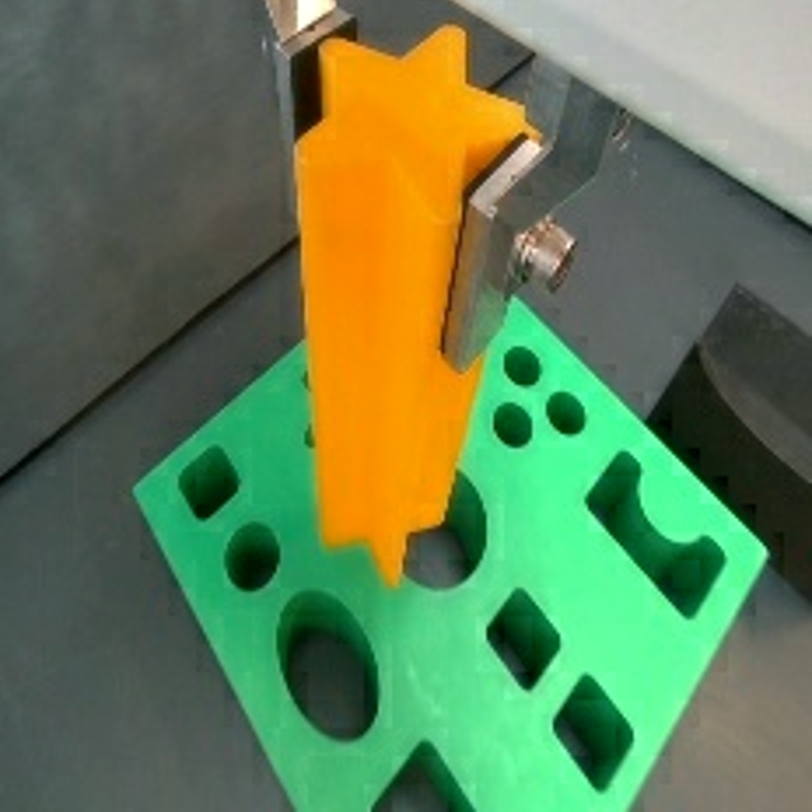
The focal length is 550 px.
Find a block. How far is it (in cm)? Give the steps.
Pixel: (600, 582)
Edges: (262, 746), (642, 425)
Size in pixels = √((642 - 262)² + (746 - 425)²) = 497 px
Actual size ≈ 23.1 cm
Distance from the camera = focal length × actual size / size in pixels = 550 × 23.1 / 497 = 25.6 cm
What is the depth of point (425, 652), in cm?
24.9
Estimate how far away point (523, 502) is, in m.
0.282
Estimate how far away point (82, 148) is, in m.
0.343
